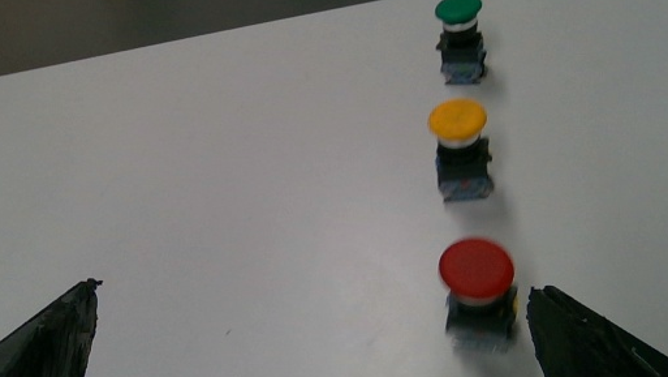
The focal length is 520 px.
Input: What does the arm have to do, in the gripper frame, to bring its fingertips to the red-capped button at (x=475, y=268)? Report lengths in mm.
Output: right: 108; down: 113; forward: 147
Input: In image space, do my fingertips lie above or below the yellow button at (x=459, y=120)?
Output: below
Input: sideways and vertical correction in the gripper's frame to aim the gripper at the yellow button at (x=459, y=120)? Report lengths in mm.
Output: right: 128; down: 74
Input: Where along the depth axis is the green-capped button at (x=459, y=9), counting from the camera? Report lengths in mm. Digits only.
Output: 441
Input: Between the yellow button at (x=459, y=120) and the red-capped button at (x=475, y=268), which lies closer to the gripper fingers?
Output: red-capped button
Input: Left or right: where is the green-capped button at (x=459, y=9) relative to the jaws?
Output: right
